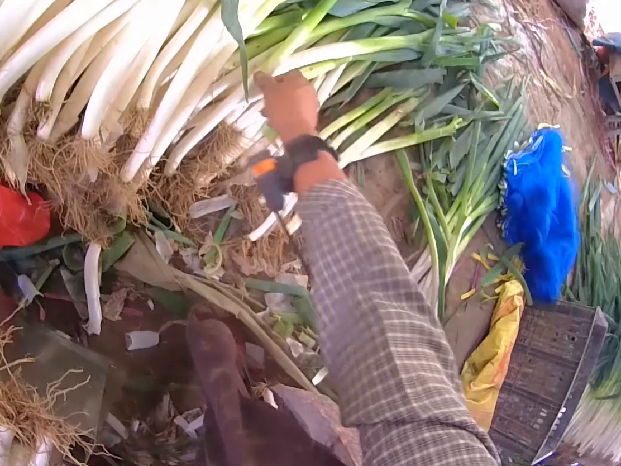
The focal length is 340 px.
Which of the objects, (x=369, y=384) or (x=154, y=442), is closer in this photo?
(x=369, y=384)

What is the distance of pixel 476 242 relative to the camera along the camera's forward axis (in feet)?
2.649

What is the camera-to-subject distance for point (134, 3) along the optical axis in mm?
246

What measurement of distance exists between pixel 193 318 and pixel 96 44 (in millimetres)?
433

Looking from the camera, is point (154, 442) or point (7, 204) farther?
point (154, 442)

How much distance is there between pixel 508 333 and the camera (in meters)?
0.745

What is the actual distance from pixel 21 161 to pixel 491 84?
104.6 cm

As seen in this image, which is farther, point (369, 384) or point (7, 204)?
point (7, 204)

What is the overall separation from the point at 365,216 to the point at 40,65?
35.1 cm

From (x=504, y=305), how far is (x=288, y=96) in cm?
77.2

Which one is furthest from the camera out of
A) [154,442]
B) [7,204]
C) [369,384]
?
[154,442]

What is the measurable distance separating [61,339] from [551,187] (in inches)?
44.07

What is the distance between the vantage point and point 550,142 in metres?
0.870

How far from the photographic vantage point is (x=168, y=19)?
29.3 cm

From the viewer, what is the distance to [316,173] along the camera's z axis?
0.365 meters

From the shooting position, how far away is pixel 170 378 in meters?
0.548

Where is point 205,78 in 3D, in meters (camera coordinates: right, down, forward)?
(-0.136, -0.207, 0.410)

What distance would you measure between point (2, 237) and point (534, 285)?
123.8 centimetres

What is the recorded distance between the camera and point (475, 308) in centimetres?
82.2

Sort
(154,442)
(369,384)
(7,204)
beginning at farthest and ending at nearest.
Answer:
(154,442)
(7,204)
(369,384)

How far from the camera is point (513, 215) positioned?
0.792m

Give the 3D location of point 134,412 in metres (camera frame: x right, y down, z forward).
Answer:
(-0.316, 0.348, 0.523)

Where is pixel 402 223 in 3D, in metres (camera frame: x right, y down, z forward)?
(0.190, -0.018, 0.686)
